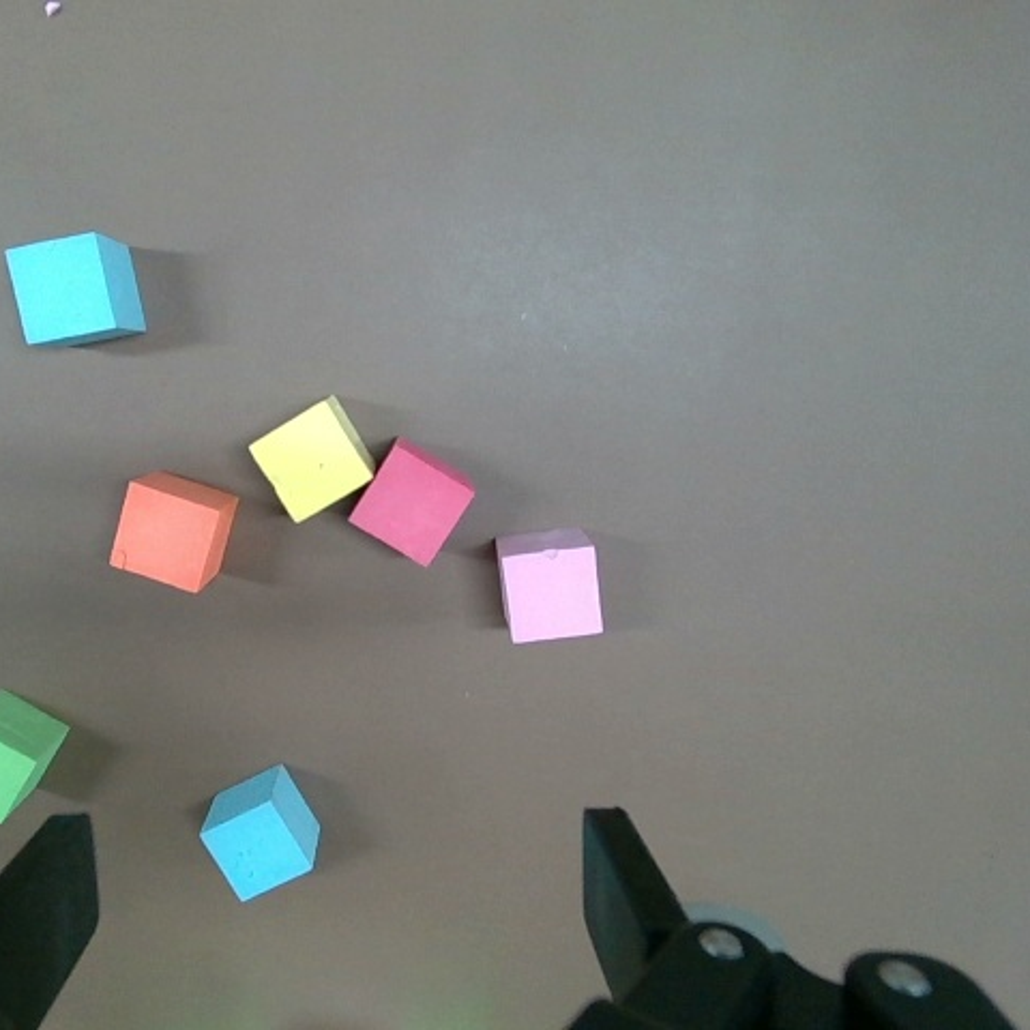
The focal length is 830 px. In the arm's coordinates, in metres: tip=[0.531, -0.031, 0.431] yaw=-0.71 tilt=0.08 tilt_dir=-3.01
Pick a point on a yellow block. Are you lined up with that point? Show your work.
Yellow block: at (316, 460)
Where the gripper would land: (404, 508)
Error right in the picture: about -0.055 m
Error up in the picture: about 0.032 m
Picture right, in the arm's axes = (cos(yaw), sin(yaw)) = (cos(-0.71), sin(-0.71)) = (0.758, -0.652)
Picture up, in the arm's axes = (-sin(yaw), cos(yaw)) = (0.652, 0.758)
Move = error right * picture right + error up * picture up = -0.055 * (0.758, -0.652) + 0.032 * (0.652, 0.758) = (-0.021, 0.060) m
Target = tip + move = (0.531, -0.031) + (-0.021, 0.060) = (0.510, 0.029) m
Length of the move = sqrt((-0.021)^2 + 0.060^2) = 0.064 m
Lined up (within 0.02 m)? 0.064 >= 0.02, so no
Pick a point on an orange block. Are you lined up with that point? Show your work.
Orange block: at (179, 520)
Where the gripper would land: (404, 508)
Error right in the picture: about -0.147 m
Error up in the picture: about -0.006 m
Picture right, in the arm's axes = (cos(yaw), sin(yaw)) = (cos(-0.71), sin(-0.71)) = (0.758, -0.652)
Picture up, in the arm's axes = (-sin(yaw), cos(yaw)) = (0.652, 0.758)
Move = error right * picture right + error up * picture up = -0.147 * (0.758, -0.652) + (-0.006) * (0.652, 0.758) = (-0.115, 0.091) m
Target = tip + move = (0.531, -0.031) + (-0.115, 0.091) = (0.416, 0.060) m
Length of the move = sqrt((-0.115)^2 + 0.091^2) = 0.147 m
Lined up (within 0.02 m)? 0.147 >= 0.02, so no
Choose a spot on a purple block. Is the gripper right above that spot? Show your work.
Purple block: at (550, 580)
Where the gripper would land: (404, 508)
Error right in the picture: about 0.093 m
Error up in the picture: about -0.047 m
Picture right, in the arm's axes = (cos(yaw), sin(yaw)) = (cos(-0.71), sin(-0.71)) = (0.758, -0.652)
Picture up, in the arm's axes = (-sin(yaw), cos(yaw)) = (0.652, 0.758)
Move = error right * picture right + error up * picture up = 0.093 * (0.758, -0.652) + (-0.047) * (0.652, 0.758) = (0.040, -0.096) m
Target = tip + move = (0.531, -0.031) + (0.040, -0.096) = (0.571, -0.127) m
Length of the move = sqrt(0.040^2 + (-0.096)^2) = 0.104 m
Lined up (within 0.02 m)? 0.104 >= 0.02, so no
